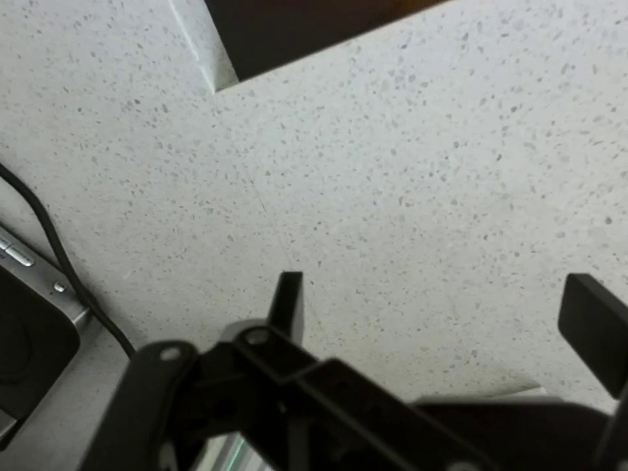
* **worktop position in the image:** column 410, row 229
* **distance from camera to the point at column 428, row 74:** 0.242 m.
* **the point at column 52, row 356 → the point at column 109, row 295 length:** 0.067 m.
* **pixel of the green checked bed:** Can't see any green checked bed.
